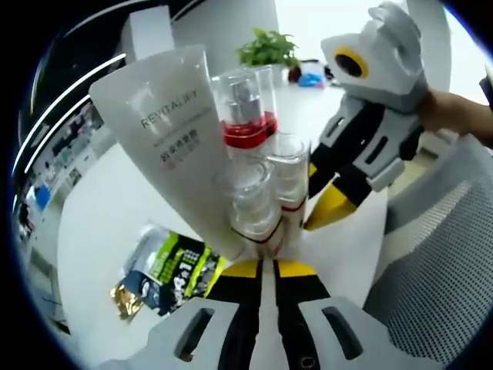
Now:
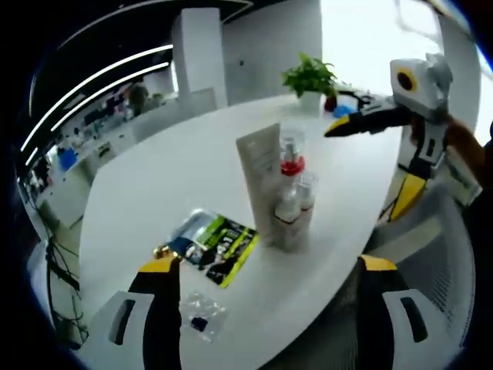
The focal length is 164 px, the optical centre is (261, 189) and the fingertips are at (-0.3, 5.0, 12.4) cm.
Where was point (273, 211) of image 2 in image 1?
[227, 223]
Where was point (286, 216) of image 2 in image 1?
[253, 229]
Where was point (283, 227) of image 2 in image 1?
[256, 247]
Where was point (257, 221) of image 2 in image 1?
[207, 240]
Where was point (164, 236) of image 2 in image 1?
[119, 270]
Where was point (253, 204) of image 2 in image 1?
[184, 216]
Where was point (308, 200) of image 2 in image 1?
[297, 190]
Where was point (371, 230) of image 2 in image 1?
[385, 212]
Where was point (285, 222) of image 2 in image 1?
[254, 240]
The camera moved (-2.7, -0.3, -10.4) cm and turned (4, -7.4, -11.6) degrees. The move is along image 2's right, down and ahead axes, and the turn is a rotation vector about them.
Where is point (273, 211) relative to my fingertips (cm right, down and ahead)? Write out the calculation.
Match in image 1: (227, 223)
Lens distortion: small
Without the rotation = (227, 223) rotated by (-4, 7.4, 11.6) degrees = (241, 229)
Disparity in x = 241 − 273 = -32 px
Pixels from centre = 241 − 261 = -20 px
Depth = (focal length × move right − pixels from centre × move ahead) ÷ disparity = (164 × (-2.7) − (-20) × (-10.4)) ÷ (-32) = (-442.8 − 208) ÷ (-32) = -650.8 ÷ (-32) = 20.3 cm
Right of the camera = (x − centre x) × depth ÷ focal length = (273 − 261) × 20.3 ÷ 164 = 1.5 cm
Down from the camera = (y − centre y) × depth ÷ focal length = (211 − 189) × 20.3 ÷ 164 = 2.7 cm
Offset = (right, down, depth) − fingertips = (1.5, 2.7, 20.3) − (-0.3, 5.0, 12.4) = (1.8, -2.3, 7.9) cm
Between the fingers? no
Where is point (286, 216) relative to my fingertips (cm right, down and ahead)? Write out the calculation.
Match in image 1: (253, 229)
Lens distortion: small
Without the rotation = (253, 229) rotated by (-4, 7.4, 11.6) degrees = (265, 241)
Disparity in y = 241 − 216 = 25 px
Pixels from centre = 241 − 189 = 52 px
Depth = (focal length × move down − pixels from centre × move ahead) ÷ disparity = (164 × (-0.3) − 52 × (-10.4)) ÷ 25 = (-49.2 − (-540.8)) ÷ 25 = 491.6 ÷ 25 = 19.7 cm
Right of the camera = (x − centre x) × depth ÷ focal length = (286 − 261) × 19.7 ÷ 164 = 3.0 cm
Down from the camera = (y − centre y) × depth ÷ focal length = (216 − 189) × 19.7 ÷ 164 = 3.2 cm
Offset = (right, down, depth) − fingertips = (3.0, 3.2, 19.7) − (-0.3, 5.0, 12.4) = (3.3, -1.8, 7.3) cm
Between the fingers? no
